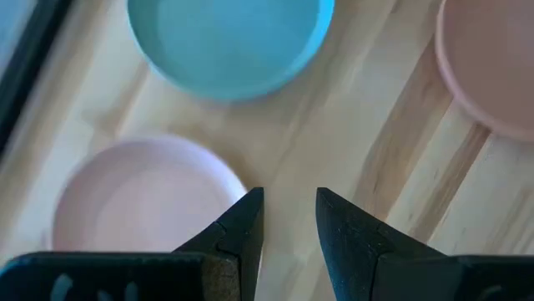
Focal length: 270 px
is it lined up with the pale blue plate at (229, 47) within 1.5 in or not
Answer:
no
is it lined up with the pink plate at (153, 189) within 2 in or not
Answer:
no
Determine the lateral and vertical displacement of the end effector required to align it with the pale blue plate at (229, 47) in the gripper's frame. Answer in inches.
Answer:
Move 1.9 in to the left and 2.4 in up.
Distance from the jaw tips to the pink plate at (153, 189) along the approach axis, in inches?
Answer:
5.6 in ahead.
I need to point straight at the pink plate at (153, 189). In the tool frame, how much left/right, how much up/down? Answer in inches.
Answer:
To center the pink plate at (153, 189) on the tool axis, the gripper moves 4.9 in to the left and 2.7 in down.
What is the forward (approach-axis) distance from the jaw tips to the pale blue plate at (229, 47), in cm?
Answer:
I'd say 17.8 cm.
